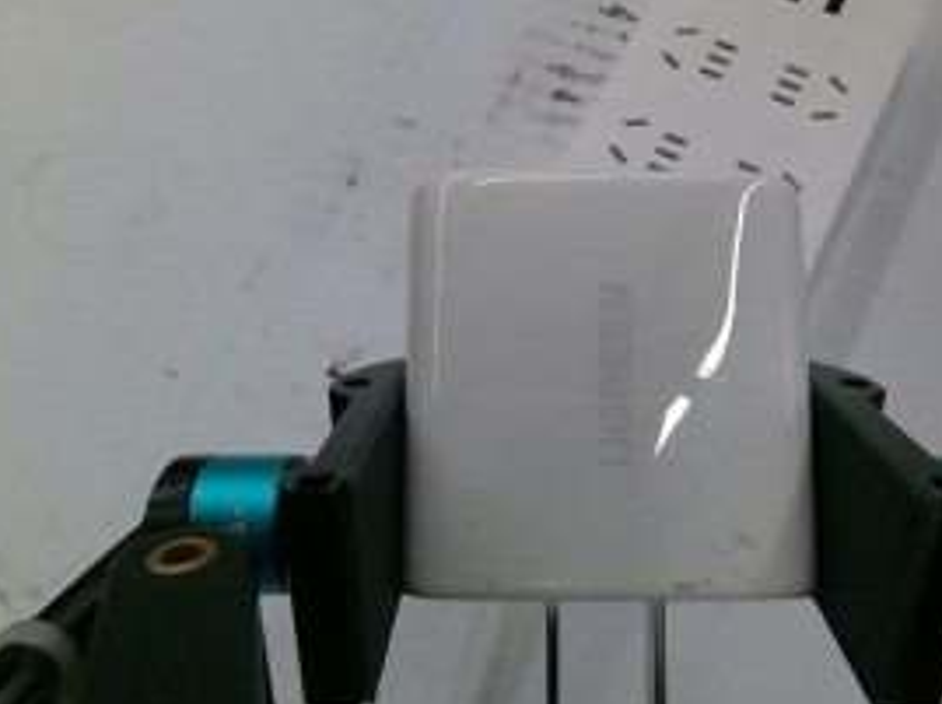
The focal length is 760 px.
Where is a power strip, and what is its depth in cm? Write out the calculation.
Pixel: (740, 75)
Edge pixels: (644, 35), (871, 128)
Size in pixels = √((871 - 644)² + (128 - 35)²) = 245 px
Physical size ≈ 8.2 cm
Distance from the camera = focal length × physical size / size in pixels = 760 × 8.2 / 245 = 25.4 cm
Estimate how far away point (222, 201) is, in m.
0.283
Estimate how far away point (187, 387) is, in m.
0.259
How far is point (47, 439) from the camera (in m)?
0.256
